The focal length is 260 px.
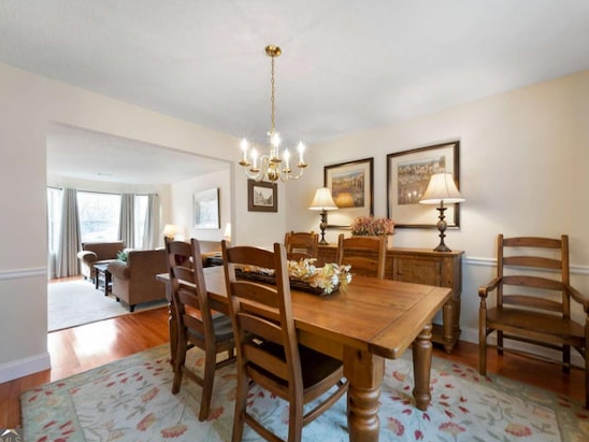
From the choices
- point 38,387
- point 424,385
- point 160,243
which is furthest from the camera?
point 160,243

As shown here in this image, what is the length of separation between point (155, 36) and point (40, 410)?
248 centimetres

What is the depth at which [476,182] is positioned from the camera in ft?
8.21

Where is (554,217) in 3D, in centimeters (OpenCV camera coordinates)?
(218, -3, 212)

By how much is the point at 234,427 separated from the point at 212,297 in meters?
0.66

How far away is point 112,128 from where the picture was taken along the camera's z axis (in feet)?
8.28

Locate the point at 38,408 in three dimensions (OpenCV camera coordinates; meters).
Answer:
(-1.63, 1.19, 1.65)

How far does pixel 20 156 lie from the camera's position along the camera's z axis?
2.07m

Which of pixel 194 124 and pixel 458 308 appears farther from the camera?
pixel 194 124

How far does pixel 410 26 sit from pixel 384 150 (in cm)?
163

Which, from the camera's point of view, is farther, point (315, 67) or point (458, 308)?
point (458, 308)

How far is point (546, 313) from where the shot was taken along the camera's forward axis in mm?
2095

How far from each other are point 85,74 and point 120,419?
255 cm

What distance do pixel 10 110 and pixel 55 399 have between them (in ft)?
7.11

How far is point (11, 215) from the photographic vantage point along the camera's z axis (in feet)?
6.67

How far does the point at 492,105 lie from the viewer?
240 cm

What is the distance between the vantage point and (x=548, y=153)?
7.03 feet

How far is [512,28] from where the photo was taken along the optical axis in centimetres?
158

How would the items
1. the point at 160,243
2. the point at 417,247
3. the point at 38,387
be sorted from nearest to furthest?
the point at 38,387, the point at 417,247, the point at 160,243

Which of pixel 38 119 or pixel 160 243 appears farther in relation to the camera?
pixel 160 243

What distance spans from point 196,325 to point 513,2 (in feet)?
8.52

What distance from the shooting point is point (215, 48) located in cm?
180

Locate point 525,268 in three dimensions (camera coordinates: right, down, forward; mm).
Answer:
(2047, 421, 2252)
